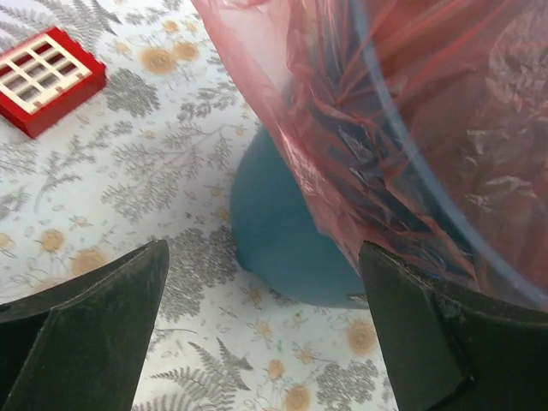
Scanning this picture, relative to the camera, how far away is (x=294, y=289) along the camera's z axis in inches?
11.40

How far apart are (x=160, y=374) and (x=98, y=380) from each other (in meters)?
0.249

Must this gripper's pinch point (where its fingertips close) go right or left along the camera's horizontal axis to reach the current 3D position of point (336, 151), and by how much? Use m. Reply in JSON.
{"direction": "right", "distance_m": 0.030}

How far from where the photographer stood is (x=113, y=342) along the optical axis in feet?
0.316

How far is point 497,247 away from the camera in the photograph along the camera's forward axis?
4.41 inches

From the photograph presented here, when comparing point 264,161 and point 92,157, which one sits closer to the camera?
point 264,161

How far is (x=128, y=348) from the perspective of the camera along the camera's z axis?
0.107 metres

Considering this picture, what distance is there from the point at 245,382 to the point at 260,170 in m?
0.217

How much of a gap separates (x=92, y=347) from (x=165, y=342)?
0.254m

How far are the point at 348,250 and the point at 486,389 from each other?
94mm

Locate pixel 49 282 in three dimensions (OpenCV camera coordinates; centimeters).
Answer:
(-19.3, 6.6, 29.4)

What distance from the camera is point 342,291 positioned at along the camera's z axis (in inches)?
9.21

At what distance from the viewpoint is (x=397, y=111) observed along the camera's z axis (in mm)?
115

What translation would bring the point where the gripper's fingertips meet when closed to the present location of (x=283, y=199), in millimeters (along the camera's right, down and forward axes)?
(13, -25, 84)

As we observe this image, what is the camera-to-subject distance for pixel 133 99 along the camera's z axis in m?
0.375

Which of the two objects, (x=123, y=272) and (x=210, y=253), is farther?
(x=210, y=253)

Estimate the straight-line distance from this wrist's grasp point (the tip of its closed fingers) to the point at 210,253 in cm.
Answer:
21.9

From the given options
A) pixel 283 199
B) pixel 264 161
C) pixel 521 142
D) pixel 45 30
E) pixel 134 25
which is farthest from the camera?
pixel 134 25

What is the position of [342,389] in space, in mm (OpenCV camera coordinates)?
(84, 201, 371)

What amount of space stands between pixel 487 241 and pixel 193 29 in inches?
17.42

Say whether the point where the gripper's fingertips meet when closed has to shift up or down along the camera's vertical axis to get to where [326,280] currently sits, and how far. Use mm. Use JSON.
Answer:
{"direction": "down", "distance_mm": 33}

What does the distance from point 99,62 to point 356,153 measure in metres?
0.321

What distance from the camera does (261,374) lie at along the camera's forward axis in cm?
34.2

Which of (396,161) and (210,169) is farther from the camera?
(210,169)

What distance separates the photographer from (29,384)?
64mm

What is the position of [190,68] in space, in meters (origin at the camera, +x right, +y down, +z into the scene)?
(-0.096, -0.174, 0.417)

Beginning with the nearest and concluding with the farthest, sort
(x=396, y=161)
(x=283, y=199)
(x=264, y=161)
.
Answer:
(x=396, y=161), (x=283, y=199), (x=264, y=161)
